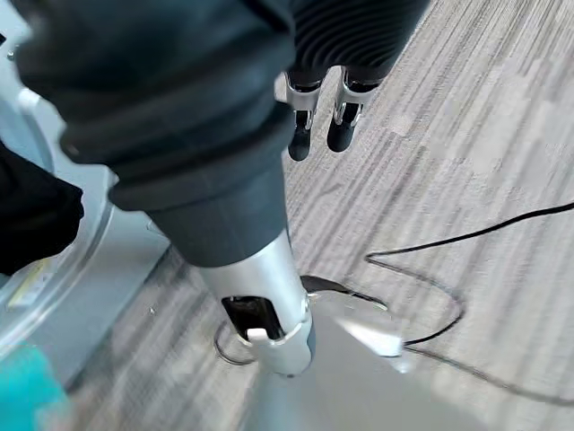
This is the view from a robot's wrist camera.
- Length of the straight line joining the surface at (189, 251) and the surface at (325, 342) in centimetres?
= 19.9
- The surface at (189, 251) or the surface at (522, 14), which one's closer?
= surface at (189, 251)
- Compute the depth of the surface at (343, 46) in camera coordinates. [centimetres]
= 8.9
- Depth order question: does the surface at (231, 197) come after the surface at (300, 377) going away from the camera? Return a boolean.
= false
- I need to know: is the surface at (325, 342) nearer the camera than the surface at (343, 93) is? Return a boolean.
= false
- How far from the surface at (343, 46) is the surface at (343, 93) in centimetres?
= 7.4
